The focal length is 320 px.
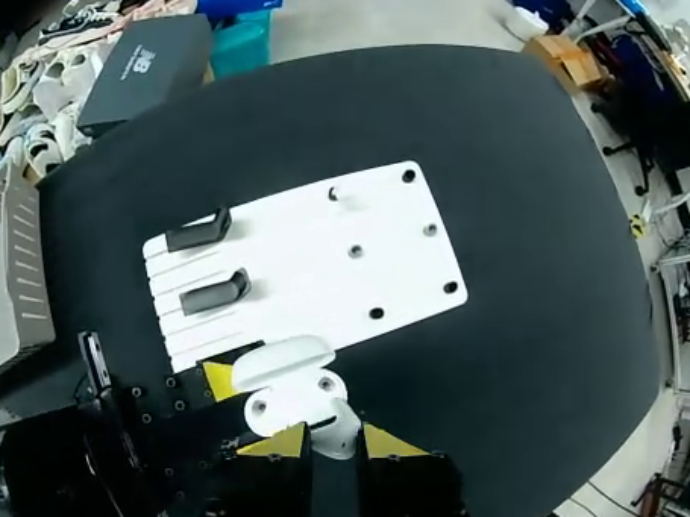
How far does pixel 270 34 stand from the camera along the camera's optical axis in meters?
1.275

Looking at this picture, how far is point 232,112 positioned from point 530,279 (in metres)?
0.393

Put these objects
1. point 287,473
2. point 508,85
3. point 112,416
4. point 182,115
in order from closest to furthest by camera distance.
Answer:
1. point 287,473
2. point 112,416
3. point 182,115
4. point 508,85

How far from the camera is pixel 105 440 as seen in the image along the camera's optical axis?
0.105 meters

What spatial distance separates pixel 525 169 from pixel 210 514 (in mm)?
451

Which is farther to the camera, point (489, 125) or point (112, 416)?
point (489, 125)

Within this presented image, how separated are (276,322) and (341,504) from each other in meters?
0.203

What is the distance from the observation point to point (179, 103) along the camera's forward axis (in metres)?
0.325

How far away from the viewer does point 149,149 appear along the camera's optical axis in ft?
1.011

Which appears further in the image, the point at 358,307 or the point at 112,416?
the point at 358,307

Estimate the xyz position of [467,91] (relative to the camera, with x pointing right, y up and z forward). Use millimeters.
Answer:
(168, 236, 378)

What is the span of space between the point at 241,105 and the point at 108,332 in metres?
0.292

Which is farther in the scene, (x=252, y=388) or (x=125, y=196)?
(x=125, y=196)

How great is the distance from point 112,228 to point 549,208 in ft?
1.728

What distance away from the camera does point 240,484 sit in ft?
0.247

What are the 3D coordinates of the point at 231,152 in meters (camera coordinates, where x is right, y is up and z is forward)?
(-0.120, 0.118, 0.317)

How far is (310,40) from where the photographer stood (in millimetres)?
1289

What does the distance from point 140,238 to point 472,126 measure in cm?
40.9

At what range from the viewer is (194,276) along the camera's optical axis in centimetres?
27.8

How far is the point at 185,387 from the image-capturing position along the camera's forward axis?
129 millimetres

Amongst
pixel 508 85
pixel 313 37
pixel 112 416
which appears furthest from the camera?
pixel 313 37

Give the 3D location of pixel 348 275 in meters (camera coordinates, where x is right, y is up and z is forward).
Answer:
(0.003, -0.015, 0.296)

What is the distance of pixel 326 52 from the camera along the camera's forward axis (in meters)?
1.279
